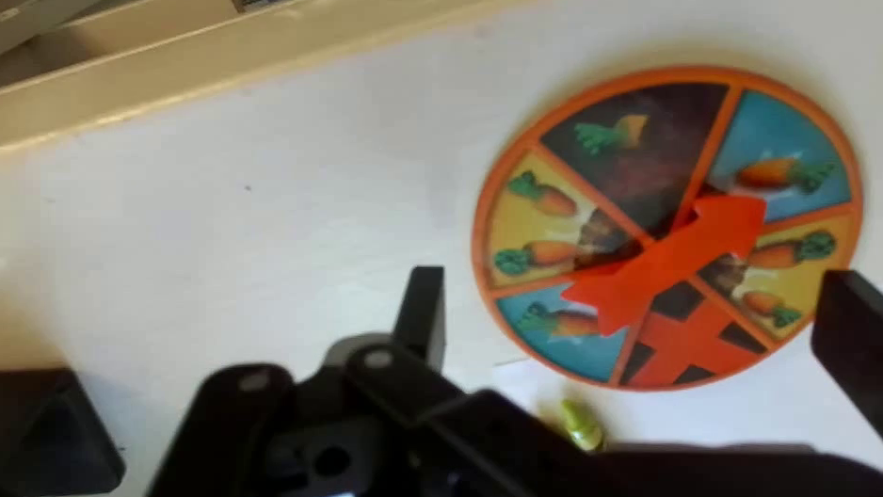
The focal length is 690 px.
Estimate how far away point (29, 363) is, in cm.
19.5
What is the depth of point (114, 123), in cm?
15.6
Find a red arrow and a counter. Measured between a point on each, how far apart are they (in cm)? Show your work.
Red arrow: pixel (670, 259), depth ≈ 17.3 cm
Counter: pixel (286, 188), depth ≈ 16.5 cm
Difference across the image ≈ 9.5 cm
Depth difference = 17.3 − 16.5 = 0.8 cm
Distance = √(difference across the image² + depth difference²) = √(9.5² + 0.8²) = 9.5 cm
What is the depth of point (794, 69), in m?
0.150
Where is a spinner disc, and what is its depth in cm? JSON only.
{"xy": [654, 209], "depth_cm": 16.7}
